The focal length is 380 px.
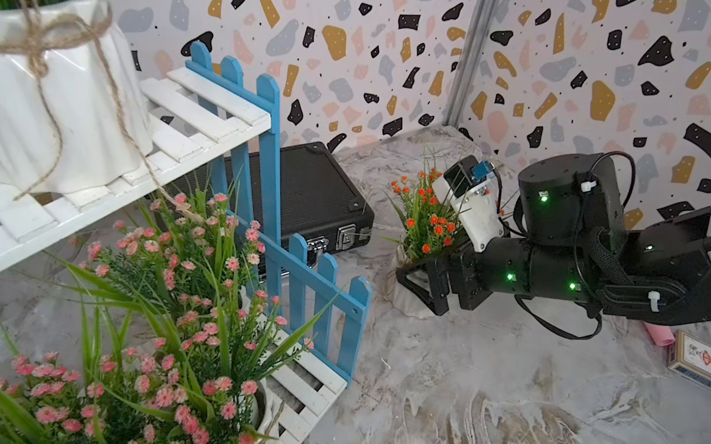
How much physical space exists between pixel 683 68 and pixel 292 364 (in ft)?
2.272

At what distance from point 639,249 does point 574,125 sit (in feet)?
1.618

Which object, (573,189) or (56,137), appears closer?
(56,137)

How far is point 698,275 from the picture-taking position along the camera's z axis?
0.968ft

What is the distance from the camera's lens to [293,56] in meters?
0.655

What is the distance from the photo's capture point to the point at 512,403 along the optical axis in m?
0.451

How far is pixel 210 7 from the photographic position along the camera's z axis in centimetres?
54.8

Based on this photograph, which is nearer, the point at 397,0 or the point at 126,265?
the point at 126,265

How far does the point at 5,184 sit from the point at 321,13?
21.40 inches

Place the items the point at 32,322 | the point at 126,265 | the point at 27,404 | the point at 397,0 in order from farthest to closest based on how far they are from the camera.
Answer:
the point at 397,0 > the point at 32,322 > the point at 126,265 > the point at 27,404

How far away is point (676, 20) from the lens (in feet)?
2.027

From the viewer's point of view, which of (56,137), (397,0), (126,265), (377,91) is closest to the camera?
(56,137)

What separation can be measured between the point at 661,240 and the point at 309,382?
1.173 feet

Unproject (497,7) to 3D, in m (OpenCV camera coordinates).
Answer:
(0.275, -0.386, 0.825)

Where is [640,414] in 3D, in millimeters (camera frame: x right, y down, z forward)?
(349, 224, 468)

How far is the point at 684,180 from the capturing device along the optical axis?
651 millimetres

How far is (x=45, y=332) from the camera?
1.388ft

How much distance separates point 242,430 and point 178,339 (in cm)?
7.8

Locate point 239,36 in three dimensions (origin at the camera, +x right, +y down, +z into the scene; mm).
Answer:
(-173, -250, 590)

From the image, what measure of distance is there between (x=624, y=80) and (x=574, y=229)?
1.580 ft

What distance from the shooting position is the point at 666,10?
626 millimetres

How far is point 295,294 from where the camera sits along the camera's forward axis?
1.338 feet

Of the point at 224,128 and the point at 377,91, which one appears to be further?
the point at 377,91
